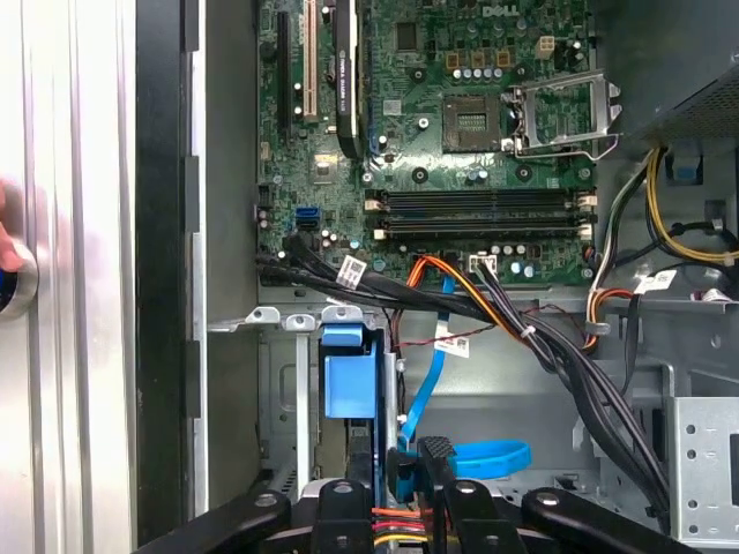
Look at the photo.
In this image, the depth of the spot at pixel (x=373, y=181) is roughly 34 centimeters.
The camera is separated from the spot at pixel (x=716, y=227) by 33 centimeters.
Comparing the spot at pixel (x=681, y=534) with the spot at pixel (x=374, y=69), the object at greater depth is the spot at pixel (x=374, y=69).
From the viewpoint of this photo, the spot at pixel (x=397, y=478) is 16 centimeters away.
